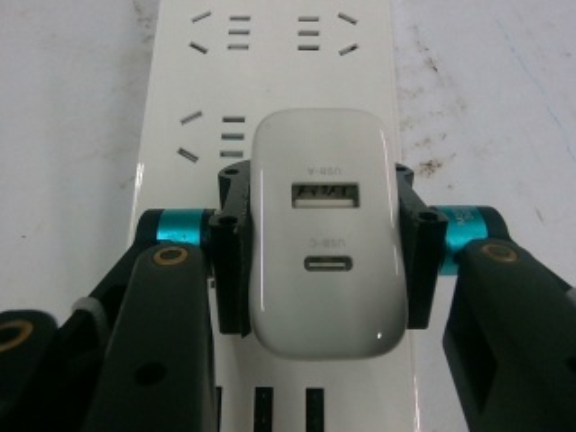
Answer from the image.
Question: Out of the surface at (481, 274) and the glossy white USB charger block at (328, 238), which is closer in? Tell me briefly.
Answer: Should be the surface at (481, 274).

Question: Out of the surface at (323, 90) and the surface at (474, 386), which is closer in? Tell me briefly.
Answer: Should be the surface at (474, 386).

Question: Out of the surface at (427, 389) and the surface at (524, 148), which is closer in? Tell me briefly.
Answer: Should be the surface at (427, 389).

Question: Where along the depth axis is the surface at (290, 396), counting from the camera? Report lengths in centimetres. Tell me briefly.
Answer: 10.6 cm.

